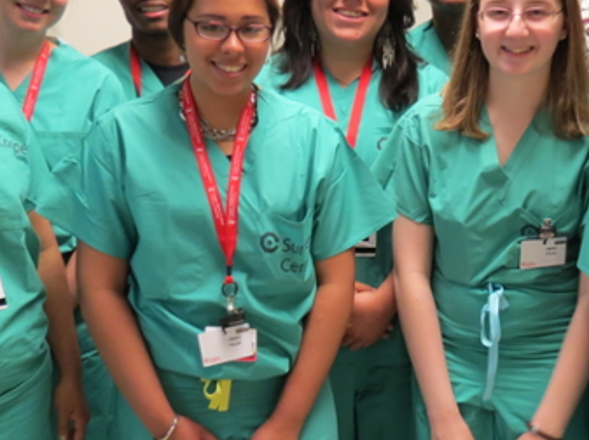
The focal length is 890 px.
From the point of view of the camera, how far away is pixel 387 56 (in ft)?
7.38

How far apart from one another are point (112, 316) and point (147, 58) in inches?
40.3

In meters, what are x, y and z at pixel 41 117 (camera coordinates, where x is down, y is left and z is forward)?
(-0.25, 0.60, 2.26)

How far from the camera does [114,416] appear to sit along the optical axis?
2284 millimetres

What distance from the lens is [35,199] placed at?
73.9 inches

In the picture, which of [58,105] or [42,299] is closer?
[42,299]

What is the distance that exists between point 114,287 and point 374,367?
2.25 ft

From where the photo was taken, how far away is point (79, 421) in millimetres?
1970

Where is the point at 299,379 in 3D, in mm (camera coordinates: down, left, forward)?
(314, -14, 1758)

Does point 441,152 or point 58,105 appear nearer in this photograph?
point 441,152

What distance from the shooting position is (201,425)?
5.78 feet

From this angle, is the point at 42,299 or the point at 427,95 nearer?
the point at 42,299

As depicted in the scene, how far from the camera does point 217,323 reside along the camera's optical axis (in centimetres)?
170

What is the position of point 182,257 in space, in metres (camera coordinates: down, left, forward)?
(0.07, 0.20, 1.69)

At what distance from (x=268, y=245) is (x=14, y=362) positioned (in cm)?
51

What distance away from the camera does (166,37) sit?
250 centimetres

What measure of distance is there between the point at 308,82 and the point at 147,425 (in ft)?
3.03

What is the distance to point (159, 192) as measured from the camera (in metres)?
1.70

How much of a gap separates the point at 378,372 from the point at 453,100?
2.28 feet

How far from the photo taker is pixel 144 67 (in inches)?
100

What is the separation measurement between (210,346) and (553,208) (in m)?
0.73
